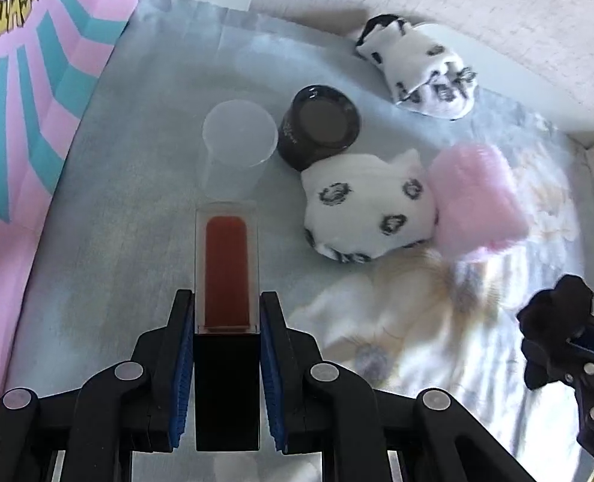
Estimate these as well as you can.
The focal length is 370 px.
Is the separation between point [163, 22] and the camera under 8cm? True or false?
false
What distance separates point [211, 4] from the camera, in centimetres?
approx. 19.0cm
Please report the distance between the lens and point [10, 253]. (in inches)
approx. 4.8in
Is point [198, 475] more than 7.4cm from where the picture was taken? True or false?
true
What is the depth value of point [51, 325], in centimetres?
approx. 13.4cm
